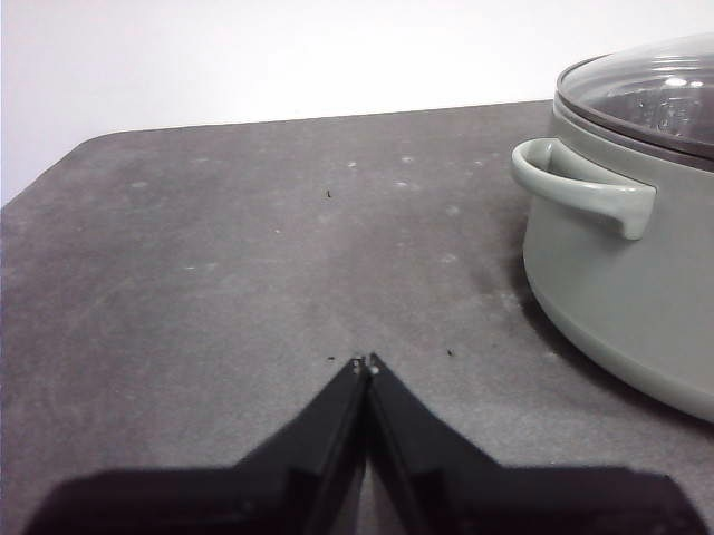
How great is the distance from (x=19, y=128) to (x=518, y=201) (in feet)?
2.243

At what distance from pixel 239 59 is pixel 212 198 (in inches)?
10.87

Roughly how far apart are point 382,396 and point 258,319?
0.256m

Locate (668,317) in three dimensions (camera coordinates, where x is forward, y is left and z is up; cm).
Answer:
(22.4, -13.4, -2.2)

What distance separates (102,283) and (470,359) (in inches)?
11.26

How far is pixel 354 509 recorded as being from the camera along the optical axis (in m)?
0.112

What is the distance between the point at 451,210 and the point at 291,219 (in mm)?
149

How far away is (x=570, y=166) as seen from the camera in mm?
248

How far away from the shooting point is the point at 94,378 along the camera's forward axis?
0.307m

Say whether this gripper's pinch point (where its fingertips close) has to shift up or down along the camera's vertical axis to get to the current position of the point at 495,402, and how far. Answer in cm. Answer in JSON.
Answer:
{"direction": "down", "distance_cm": 4.7}

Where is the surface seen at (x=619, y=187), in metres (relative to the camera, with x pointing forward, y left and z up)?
(0.214, -0.107, 0.034)

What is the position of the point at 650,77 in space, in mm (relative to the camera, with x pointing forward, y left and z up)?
(326, -183, 122)

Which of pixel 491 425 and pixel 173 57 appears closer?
pixel 491 425

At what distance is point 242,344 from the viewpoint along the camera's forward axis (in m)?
0.326

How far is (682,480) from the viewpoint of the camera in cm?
23.1

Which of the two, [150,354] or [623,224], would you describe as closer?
[623,224]

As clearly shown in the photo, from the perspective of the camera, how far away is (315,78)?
718 mm

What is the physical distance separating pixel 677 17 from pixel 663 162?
0.690 metres

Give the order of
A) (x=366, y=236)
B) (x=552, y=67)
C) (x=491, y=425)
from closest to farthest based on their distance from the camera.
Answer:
(x=491, y=425) → (x=366, y=236) → (x=552, y=67)

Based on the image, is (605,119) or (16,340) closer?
(605,119)

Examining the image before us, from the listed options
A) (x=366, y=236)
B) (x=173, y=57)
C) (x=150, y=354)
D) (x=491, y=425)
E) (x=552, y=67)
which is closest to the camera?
(x=491, y=425)

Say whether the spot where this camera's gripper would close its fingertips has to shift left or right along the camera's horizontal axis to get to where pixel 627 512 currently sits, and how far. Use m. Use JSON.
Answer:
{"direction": "right", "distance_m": 0.027}

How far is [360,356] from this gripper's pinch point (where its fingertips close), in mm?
181

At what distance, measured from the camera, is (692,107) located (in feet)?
1.084

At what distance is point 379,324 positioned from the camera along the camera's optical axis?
337 millimetres

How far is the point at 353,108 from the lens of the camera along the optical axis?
29.34 inches

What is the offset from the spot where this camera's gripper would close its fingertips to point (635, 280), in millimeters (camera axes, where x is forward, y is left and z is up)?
(98, -122, 21)
